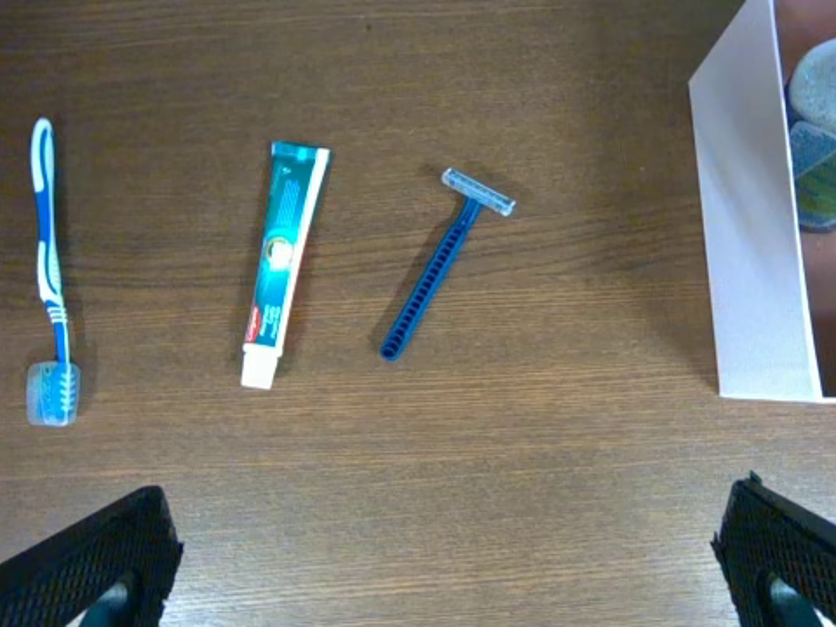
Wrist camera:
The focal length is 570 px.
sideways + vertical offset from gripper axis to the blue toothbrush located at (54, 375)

left by 22.7 cm, down by 10.0 cm

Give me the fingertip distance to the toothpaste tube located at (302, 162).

28.5 cm

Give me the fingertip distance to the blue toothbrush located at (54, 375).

31.9 cm

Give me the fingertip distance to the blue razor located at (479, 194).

25.1 cm

